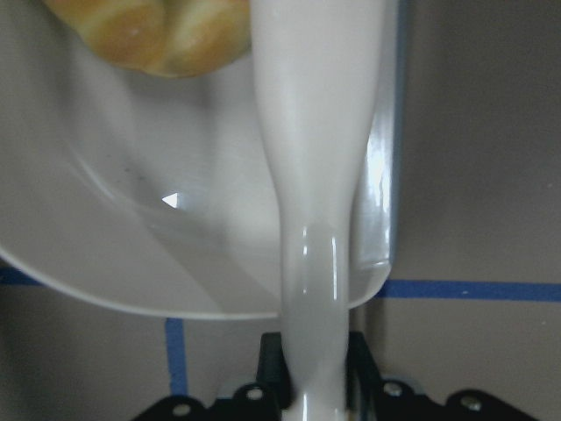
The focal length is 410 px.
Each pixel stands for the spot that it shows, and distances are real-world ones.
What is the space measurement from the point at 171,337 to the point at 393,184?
0.14 m

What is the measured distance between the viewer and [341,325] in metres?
0.13

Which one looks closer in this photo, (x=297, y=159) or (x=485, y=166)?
(x=297, y=159)

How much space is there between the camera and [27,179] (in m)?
0.17

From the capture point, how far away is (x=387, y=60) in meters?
0.17

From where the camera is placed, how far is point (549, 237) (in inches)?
7.43

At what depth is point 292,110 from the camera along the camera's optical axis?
0.12 meters

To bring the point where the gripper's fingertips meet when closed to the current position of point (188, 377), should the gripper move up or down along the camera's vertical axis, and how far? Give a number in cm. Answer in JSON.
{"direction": "down", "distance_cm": 3.1}

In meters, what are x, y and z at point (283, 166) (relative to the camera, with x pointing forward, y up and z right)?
(0.119, 0.013, 0.001)

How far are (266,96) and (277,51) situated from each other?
0.01 m

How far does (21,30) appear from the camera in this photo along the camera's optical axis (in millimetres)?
162

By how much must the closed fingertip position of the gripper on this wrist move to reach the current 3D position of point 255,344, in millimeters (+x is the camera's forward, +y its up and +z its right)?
(51, -11, -26)

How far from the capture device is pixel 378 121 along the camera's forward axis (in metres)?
0.17

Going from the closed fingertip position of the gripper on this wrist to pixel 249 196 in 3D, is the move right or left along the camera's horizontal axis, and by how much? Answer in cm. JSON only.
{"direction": "left", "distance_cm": 2.6}

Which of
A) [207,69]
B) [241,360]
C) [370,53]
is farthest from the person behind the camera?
[241,360]

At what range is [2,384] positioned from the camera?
0.22 metres

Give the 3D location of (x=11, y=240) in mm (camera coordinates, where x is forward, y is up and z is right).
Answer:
(162, -12, -108)

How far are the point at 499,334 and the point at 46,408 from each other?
24.8 centimetres

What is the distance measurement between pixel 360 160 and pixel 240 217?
7.2 cm

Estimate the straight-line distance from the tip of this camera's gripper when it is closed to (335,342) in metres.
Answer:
0.04

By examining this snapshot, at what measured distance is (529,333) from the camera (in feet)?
0.67

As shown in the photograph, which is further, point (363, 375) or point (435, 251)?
point (435, 251)

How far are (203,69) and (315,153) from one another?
2.74 inches

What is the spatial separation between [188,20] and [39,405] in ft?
0.72

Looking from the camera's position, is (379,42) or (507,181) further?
(507,181)

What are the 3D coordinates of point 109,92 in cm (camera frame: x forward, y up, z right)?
(17.2, 5.1, -7.3)

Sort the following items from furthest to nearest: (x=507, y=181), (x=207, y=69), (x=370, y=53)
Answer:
(x=507, y=181) → (x=207, y=69) → (x=370, y=53)
